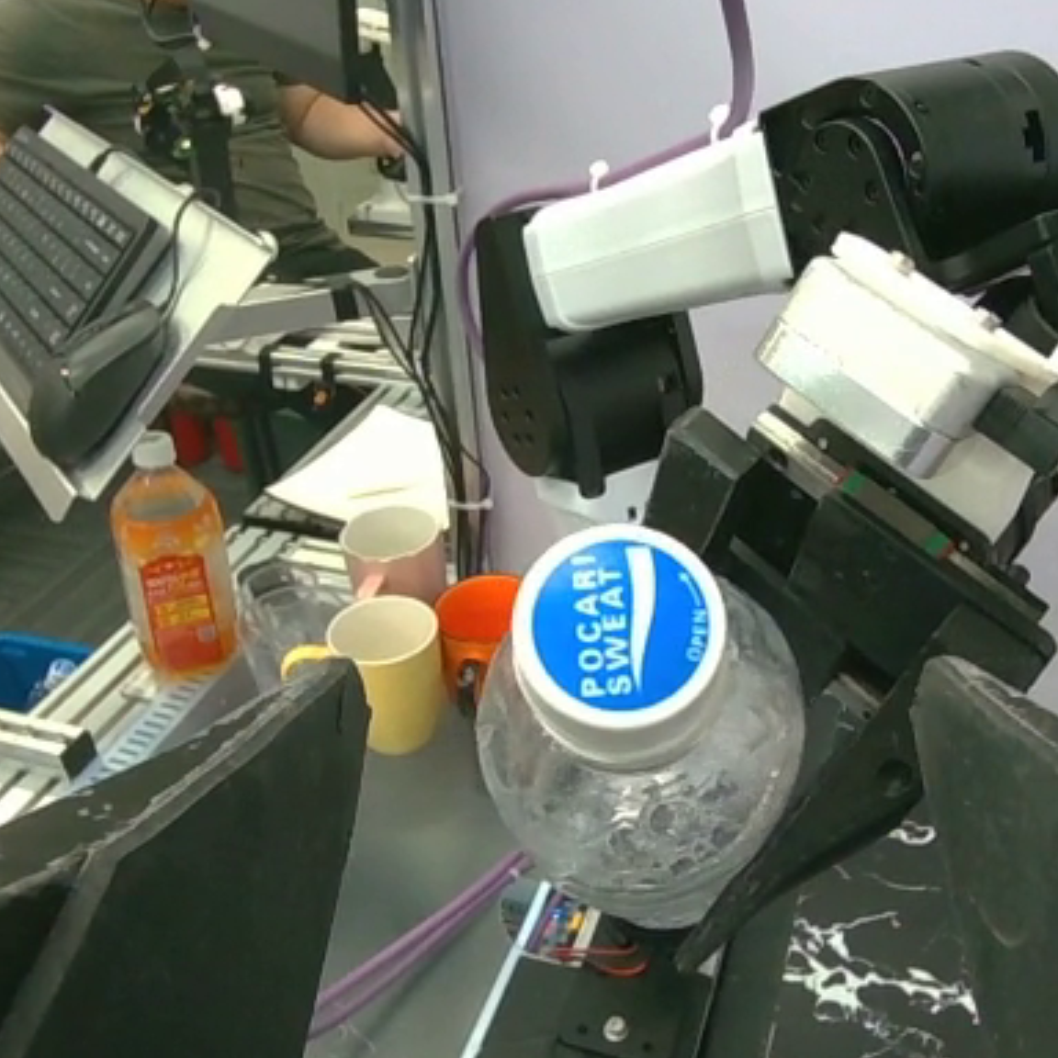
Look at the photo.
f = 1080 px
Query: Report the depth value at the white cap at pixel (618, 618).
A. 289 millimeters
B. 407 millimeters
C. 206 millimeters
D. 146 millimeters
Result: D.
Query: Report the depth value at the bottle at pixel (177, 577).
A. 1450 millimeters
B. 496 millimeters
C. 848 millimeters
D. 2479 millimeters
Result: C.
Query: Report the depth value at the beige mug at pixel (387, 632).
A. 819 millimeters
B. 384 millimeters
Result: A.
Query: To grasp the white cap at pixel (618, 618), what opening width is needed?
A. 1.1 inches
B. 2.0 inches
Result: A.
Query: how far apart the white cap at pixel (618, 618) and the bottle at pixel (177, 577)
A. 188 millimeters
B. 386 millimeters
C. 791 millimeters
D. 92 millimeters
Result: C.
